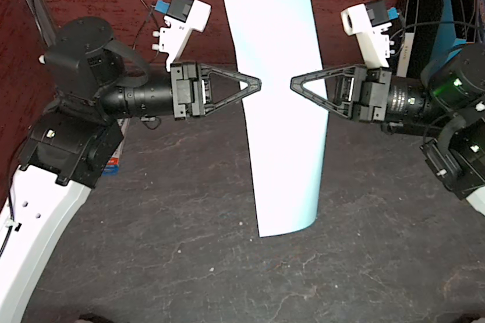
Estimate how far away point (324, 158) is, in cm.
52.7
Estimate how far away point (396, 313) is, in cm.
81.5
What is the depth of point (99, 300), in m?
0.827
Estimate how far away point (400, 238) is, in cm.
91.1
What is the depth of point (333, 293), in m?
0.839
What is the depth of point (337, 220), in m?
0.936
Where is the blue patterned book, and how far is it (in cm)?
(483, 20), 91.1 cm
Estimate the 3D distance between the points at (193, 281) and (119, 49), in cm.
59.4
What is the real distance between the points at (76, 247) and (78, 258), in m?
0.025
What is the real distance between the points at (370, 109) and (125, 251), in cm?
65.1
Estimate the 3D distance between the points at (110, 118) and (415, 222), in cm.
74.4
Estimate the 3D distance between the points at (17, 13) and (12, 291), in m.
0.815
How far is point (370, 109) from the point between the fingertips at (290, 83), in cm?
9.9
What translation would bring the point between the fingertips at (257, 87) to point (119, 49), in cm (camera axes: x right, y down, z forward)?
-14.1, -3.3, -9.2
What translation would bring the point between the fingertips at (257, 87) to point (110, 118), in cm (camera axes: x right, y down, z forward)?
-16.3, 3.7, -5.4
